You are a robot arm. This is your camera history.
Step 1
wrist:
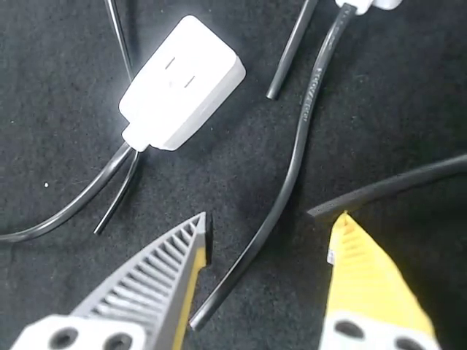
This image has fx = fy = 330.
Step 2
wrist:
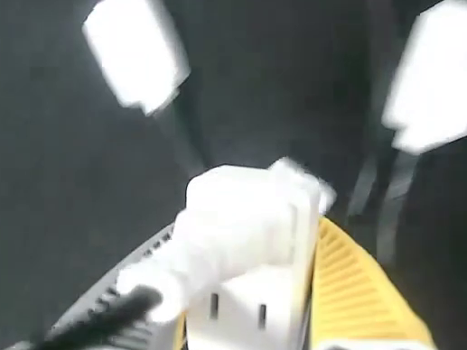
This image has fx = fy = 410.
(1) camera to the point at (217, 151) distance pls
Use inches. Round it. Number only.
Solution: 8
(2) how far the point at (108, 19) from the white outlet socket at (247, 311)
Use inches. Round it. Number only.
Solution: 6
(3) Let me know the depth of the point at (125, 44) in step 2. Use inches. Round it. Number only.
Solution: 8
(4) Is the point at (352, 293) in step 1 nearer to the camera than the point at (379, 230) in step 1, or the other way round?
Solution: point at (352, 293) in step 1
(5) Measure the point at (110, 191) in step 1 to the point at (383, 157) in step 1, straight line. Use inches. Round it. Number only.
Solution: 5
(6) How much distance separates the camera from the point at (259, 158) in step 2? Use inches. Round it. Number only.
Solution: 8
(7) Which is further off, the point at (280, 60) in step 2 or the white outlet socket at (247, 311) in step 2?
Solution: point at (280, 60) in step 2
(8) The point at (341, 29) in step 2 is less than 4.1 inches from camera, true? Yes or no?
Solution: No
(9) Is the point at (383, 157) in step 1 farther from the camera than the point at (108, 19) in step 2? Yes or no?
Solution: No
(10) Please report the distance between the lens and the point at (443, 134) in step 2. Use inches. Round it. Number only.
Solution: 6
